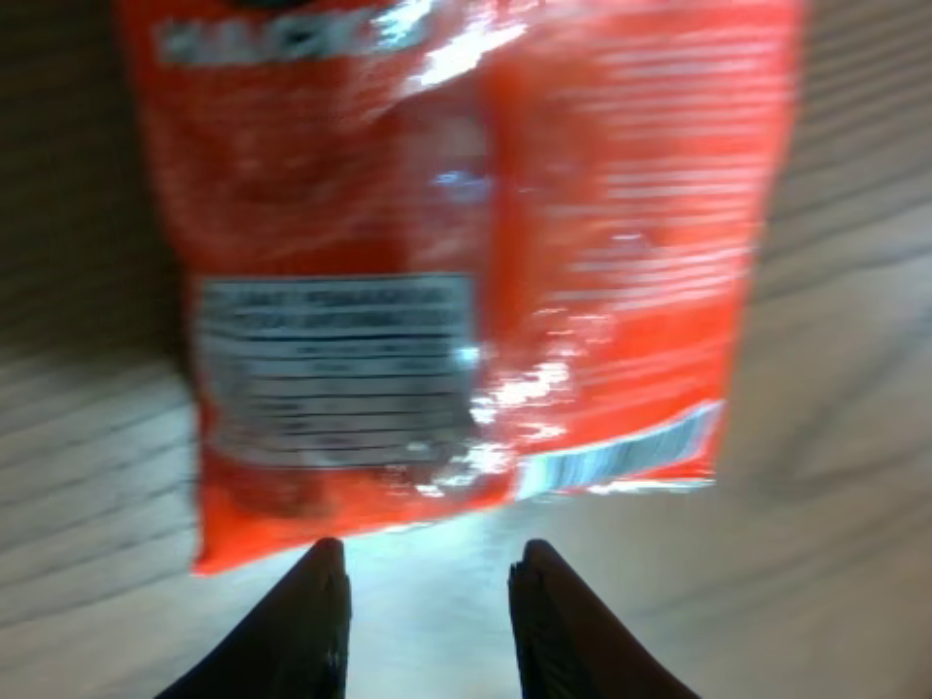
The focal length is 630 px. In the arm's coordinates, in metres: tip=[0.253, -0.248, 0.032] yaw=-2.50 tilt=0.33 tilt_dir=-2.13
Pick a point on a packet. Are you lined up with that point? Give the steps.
Packet: pixel (463, 177)
Going straight down, the gripper lands at: (401, 535)
Offset right in the picture ≈ 0.007 m
Offset up in the picture ≈ 0.057 m
Picture right, in the arm's axes = (cos(yaw), sin(yaw)) = (cos(-2.50), sin(-2.50)) = (-0.801, -0.598)
Picture up, in the arm's axes = (-sin(yaw), cos(yaw)) = (0.598, -0.801)
Move = offset right · picture right + offset up · picture up = 0.007 · (-0.801, -0.598) + 0.057 · (0.598, -0.801) = (0.028, -0.050) m
Target = tip + move = (0.253, -0.248) + (0.028, -0.050) = (0.281, -0.298) m
Distance to move = √(0.028² + (-0.050)²) = 0.057 m
Lined up (within 0.02 m)? 0.057 ≥ 0.02, so no
